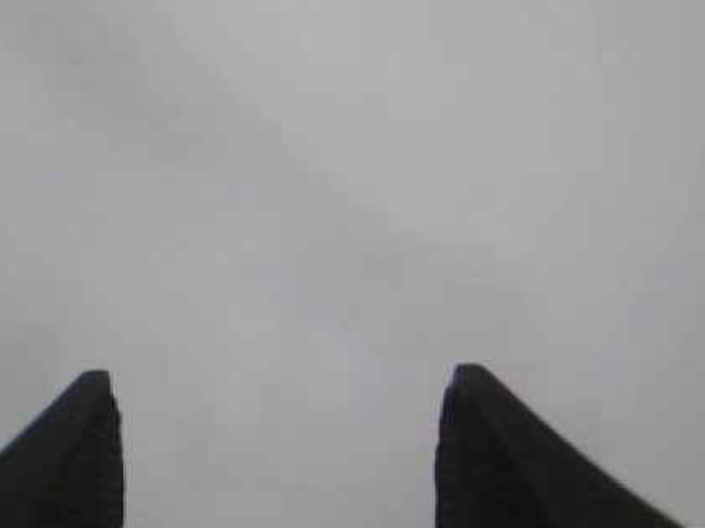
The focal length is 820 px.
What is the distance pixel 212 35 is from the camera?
266mm

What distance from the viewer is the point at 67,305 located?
0.272 meters

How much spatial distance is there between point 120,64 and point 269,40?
0.050m

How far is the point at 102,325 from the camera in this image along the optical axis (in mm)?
277

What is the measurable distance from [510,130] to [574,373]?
0.103m

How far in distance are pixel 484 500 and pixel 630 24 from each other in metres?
0.255

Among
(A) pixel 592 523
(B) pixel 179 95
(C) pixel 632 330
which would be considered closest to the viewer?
(A) pixel 592 523

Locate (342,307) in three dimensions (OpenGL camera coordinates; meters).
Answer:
(-0.004, -0.016, -0.302)

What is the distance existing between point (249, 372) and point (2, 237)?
98 millimetres

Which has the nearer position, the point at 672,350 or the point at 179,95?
the point at 179,95

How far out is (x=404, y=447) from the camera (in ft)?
1.062

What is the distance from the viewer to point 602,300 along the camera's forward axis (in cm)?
33.4

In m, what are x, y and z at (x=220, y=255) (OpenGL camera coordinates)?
(-0.046, 0.003, -0.284)

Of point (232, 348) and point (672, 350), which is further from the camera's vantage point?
point (672, 350)

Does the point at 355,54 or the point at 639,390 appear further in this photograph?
the point at 639,390

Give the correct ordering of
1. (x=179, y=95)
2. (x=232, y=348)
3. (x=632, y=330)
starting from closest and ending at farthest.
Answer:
1. (x=179, y=95)
2. (x=232, y=348)
3. (x=632, y=330)

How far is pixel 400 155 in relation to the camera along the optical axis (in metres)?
0.296

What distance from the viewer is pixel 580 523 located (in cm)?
8.1

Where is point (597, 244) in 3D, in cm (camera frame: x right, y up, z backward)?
(9.5, 0.8, -32.8)

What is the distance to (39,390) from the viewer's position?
0.276 meters

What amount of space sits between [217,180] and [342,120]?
0.049 metres

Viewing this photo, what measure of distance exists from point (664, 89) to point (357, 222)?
0.130m

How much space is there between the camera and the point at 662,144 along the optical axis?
0.326 m
